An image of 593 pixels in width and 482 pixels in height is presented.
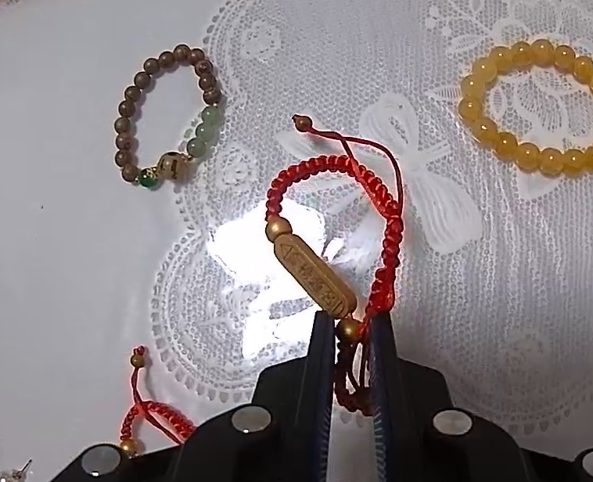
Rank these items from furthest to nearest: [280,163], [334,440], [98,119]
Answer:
[98,119]
[280,163]
[334,440]

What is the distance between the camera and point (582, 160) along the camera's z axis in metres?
0.156

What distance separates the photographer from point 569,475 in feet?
0.194

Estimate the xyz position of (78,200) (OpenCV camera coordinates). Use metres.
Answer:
(-0.102, -0.017, 0.208)

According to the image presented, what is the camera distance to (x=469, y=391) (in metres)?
0.160

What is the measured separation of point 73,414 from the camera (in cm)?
19.2

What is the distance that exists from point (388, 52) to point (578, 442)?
0.175m

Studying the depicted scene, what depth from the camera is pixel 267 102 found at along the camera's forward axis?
0.642 feet

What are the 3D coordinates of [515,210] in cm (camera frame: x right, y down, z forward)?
(8.2, -1.1, 16.7)

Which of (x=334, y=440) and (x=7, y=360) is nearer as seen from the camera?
(x=334, y=440)

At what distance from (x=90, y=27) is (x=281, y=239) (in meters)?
0.182

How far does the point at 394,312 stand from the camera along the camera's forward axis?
0.170 meters

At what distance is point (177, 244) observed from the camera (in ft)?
0.635

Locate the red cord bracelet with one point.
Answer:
[336,239]

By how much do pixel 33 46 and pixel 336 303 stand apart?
0.235 m

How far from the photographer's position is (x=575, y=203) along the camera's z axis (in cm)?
16.2

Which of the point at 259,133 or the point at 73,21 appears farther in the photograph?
the point at 73,21

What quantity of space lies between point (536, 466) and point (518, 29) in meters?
0.181
